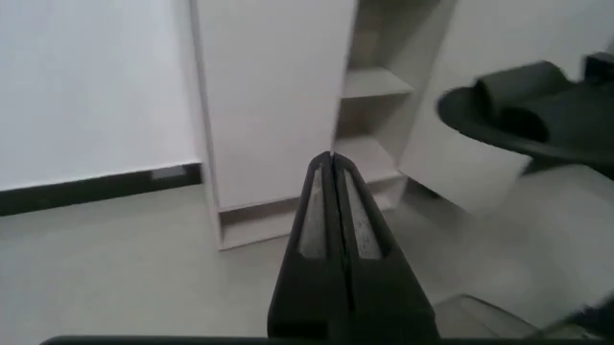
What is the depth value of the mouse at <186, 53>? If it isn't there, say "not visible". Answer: not visible
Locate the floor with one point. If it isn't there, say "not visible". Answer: <115, 259>
